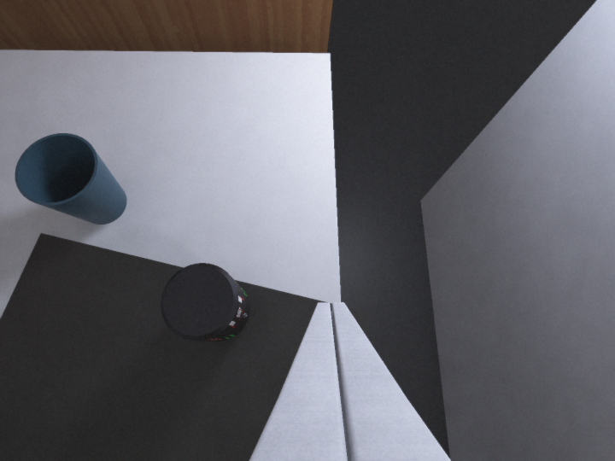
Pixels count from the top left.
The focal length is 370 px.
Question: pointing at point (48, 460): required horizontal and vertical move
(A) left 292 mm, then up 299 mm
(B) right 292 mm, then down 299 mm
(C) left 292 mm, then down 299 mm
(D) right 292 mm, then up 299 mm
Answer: (C)

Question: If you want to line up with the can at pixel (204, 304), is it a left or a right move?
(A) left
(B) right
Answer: (A)

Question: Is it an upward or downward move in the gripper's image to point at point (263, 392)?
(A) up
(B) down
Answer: (B)

